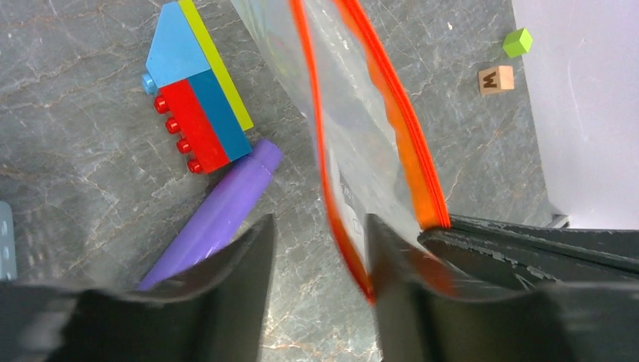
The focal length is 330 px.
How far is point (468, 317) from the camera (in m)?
0.047
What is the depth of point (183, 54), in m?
0.218
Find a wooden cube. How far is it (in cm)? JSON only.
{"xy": [496, 79], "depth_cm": 40.7}
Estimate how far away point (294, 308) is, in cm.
29.5
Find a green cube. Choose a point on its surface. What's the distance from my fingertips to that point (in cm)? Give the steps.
Where the fingertips would meet: pixel (320, 222), depth: about 14.9 cm
Green cube: pixel (518, 42), depth: about 43.6 cm
Forward = object depth - fingertip depth = 43.6 - 14.9 = 28.7 cm
Right of the fingertips: about 26.3 cm
Down from the fingertips: about -20.7 cm
Total distance = sqrt(forward^2 + right^2 + down^2) = sqrt(28.7^2 + 26.3^2 + (-20.7)^2) = 44.1 cm
